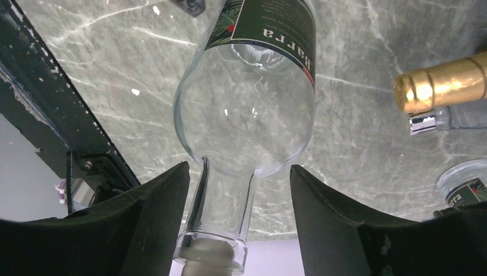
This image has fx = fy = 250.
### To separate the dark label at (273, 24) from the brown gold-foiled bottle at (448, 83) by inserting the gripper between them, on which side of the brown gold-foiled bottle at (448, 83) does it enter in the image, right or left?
left

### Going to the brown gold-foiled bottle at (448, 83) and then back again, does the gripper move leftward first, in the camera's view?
no

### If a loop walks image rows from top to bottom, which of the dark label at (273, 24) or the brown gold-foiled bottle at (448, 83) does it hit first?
the dark label

